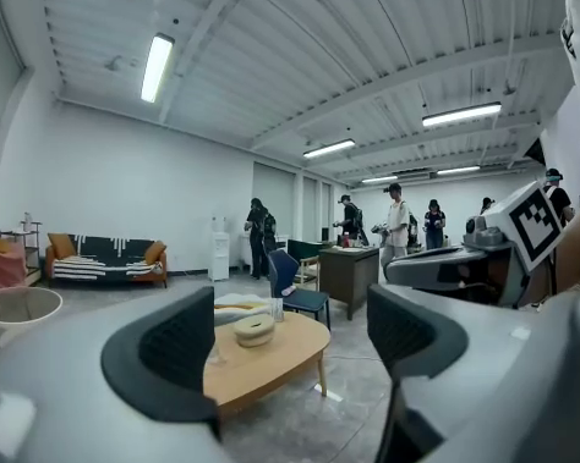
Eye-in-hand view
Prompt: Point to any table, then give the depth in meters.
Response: column 277, row 368, 0.73 metres

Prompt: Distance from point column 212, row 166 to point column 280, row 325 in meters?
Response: 3.44

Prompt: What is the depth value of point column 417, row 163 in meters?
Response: 4.30

